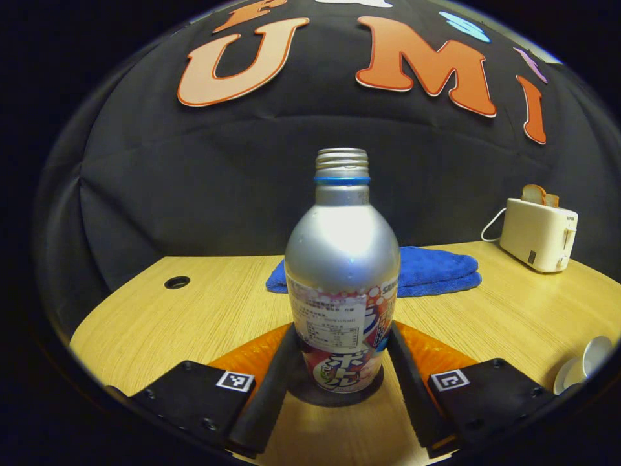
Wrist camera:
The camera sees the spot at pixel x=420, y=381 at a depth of 6 cm.
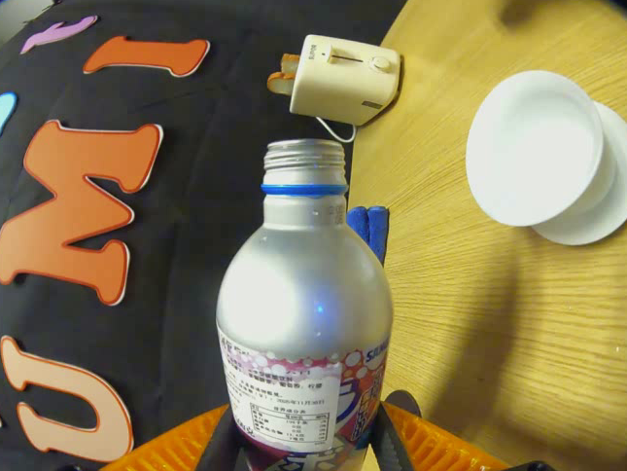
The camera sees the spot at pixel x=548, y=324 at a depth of 12 cm.
